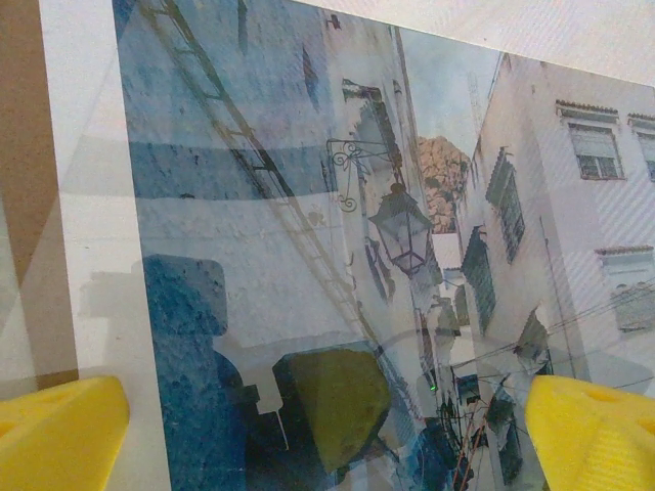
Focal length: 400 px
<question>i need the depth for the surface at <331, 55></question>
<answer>12.7 centimeters</answer>
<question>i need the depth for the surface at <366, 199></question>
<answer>12.5 centimeters</answer>
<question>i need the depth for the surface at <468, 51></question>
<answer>15.0 centimeters</answer>
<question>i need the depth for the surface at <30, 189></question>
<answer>9.2 centimeters</answer>
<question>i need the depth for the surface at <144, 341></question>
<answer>9.7 centimeters</answer>
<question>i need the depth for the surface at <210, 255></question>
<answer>10.6 centimeters</answer>
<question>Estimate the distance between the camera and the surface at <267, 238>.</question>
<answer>11.2 centimeters</answer>
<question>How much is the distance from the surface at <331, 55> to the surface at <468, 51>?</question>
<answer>5.8 centimeters</answer>
